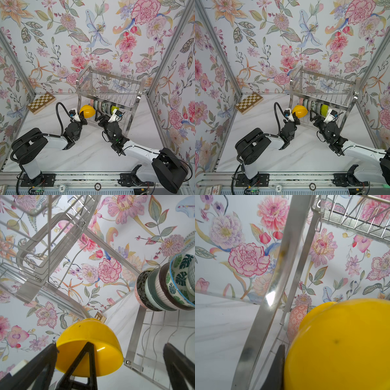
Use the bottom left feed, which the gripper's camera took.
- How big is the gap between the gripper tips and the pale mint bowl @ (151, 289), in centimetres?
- about 21.5 cm
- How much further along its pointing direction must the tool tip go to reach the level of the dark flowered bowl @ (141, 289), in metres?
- about 0.207 m
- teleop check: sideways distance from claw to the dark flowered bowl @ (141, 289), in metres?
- 0.095 m right
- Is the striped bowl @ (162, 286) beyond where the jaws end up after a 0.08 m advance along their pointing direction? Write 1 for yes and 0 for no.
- 1
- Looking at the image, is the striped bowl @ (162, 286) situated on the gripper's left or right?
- right
